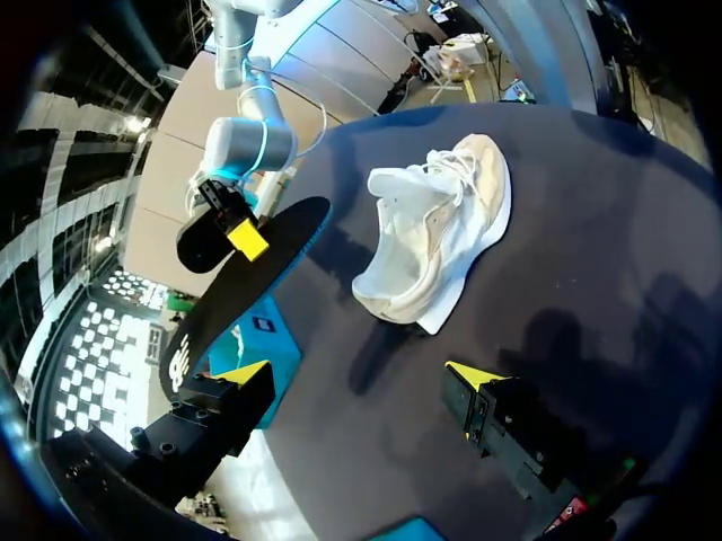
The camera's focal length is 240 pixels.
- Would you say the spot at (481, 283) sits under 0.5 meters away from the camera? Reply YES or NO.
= YES
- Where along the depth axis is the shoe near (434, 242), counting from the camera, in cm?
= 22.6
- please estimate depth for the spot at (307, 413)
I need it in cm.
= 43.8
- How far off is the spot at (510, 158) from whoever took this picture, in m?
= 0.270
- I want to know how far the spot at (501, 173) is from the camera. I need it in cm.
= 23.6
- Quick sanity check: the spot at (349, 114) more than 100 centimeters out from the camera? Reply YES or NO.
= YES
